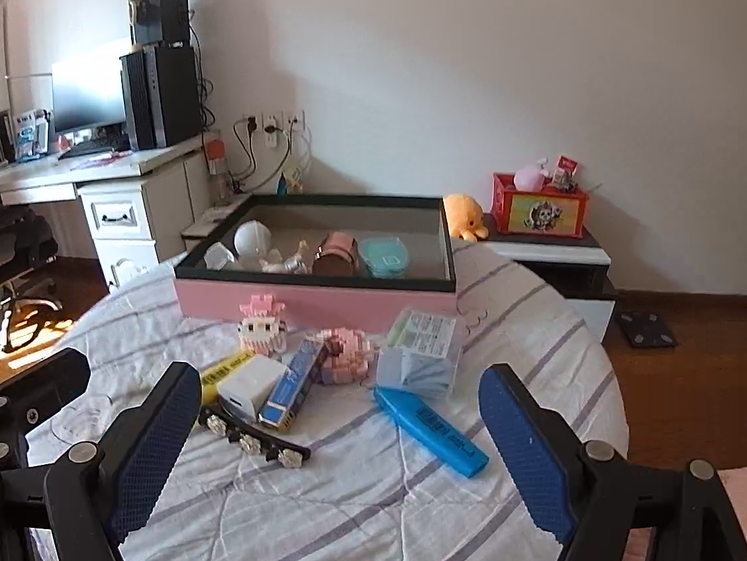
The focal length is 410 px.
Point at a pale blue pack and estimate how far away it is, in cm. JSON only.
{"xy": [422, 355], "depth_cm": 28.5}
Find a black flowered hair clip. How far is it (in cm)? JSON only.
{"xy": [253, 441], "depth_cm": 25.5}
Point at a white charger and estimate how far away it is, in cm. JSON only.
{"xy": [249, 386], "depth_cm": 29.5}
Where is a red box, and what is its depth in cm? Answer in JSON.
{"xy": [541, 212], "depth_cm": 127.8}
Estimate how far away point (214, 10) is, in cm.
137.2
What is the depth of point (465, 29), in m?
1.255
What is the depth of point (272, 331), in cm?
35.5
